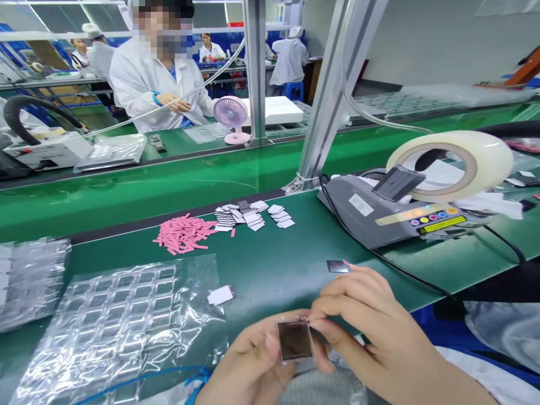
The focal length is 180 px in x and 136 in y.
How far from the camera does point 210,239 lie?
372 millimetres

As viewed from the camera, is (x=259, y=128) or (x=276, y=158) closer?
(x=259, y=128)

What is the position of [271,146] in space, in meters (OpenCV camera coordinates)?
(0.004, -0.292, 0.701)

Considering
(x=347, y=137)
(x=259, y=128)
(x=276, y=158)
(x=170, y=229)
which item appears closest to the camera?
(x=170, y=229)

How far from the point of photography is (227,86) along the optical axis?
4256mm

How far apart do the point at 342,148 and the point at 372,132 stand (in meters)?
0.19

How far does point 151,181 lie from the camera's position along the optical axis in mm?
823

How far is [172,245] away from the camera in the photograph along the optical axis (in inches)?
13.93

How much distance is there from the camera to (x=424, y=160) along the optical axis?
385 mm

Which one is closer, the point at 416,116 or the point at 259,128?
the point at 259,128

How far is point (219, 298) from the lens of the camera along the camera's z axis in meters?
0.28

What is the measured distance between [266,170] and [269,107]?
0.39m

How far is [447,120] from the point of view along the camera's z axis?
1033 mm

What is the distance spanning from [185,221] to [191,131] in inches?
25.93

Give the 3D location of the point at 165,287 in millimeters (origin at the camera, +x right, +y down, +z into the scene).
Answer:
(-182, 196, 296)

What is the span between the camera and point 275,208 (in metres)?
0.43

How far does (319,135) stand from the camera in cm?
33.5

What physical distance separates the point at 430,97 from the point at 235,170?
1222 mm

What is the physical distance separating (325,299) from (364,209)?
239 millimetres

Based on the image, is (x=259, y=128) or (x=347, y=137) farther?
(x=347, y=137)

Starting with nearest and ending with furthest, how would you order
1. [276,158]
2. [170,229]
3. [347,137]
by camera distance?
[170,229] → [276,158] → [347,137]

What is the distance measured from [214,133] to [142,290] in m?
0.78

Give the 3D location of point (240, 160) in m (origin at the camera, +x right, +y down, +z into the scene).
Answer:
(-0.139, -0.263, 0.827)
